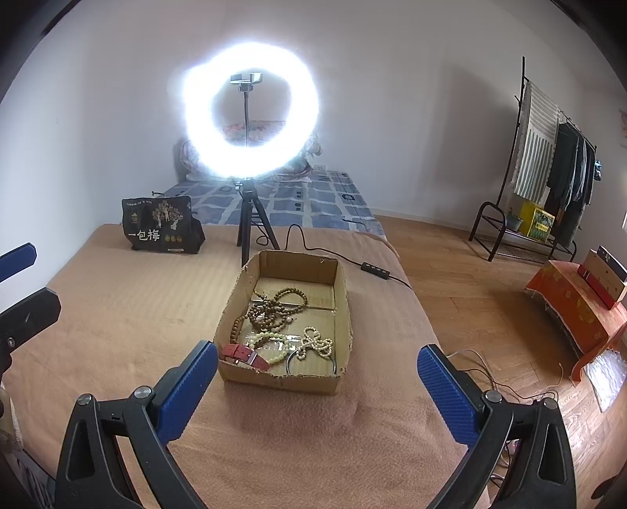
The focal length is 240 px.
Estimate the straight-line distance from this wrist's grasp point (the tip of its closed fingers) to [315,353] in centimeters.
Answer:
23.5

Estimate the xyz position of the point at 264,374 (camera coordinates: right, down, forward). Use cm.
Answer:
(-5.8, 11.8, 25.5)

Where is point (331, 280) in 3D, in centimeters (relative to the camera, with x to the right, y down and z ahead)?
(3.3, 1.6, 48.8)

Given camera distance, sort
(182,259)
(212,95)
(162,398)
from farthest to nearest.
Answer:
1. (182,259)
2. (212,95)
3. (162,398)

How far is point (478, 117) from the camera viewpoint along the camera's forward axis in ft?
4.29

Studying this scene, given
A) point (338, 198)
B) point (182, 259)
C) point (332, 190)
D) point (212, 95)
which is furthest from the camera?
point (332, 190)

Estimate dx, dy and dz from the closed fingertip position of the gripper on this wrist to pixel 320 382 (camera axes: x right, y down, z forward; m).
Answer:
(0.005, 0.095, 0.137)

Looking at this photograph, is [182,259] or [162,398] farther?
[182,259]

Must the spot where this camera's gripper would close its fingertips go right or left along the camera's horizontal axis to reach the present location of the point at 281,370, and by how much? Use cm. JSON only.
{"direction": "left", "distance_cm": 4.9}

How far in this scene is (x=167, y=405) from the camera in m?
0.06

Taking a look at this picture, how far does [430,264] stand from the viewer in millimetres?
1303

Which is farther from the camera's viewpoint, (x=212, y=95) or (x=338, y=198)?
(x=338, y=198)

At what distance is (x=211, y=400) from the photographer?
268 millimetres

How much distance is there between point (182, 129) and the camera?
1036 millimetres

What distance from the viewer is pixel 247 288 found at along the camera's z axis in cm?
41.9

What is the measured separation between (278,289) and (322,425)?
27.0cm

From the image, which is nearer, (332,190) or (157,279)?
(157,279)

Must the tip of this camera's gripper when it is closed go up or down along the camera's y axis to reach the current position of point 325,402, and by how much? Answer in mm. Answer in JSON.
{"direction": "down", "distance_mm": 139}

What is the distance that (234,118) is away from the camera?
1310mm

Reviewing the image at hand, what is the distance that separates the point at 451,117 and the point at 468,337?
5.270 ft

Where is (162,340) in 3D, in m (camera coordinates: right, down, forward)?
(-0.253, 0.113, 0.330)

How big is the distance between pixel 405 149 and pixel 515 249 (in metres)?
1.41

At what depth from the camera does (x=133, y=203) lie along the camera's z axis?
474mm

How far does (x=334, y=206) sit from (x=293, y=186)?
11.56 inches

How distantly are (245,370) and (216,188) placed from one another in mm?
1020

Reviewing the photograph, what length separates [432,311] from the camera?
3.174 feet

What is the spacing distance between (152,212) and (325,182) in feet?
3.32
